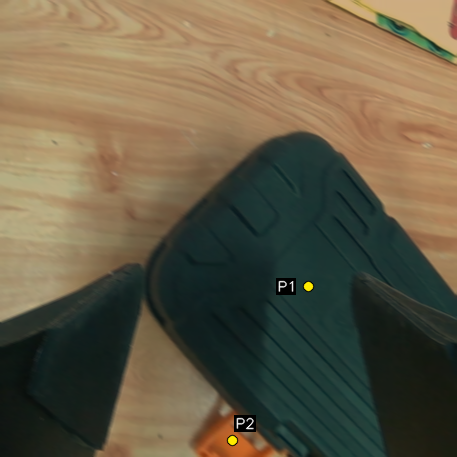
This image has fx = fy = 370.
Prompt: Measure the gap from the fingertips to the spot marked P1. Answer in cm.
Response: 5.7 cm

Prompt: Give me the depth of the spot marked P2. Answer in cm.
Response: 23.3 cm

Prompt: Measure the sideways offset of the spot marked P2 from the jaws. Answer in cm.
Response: left 0.8 cm

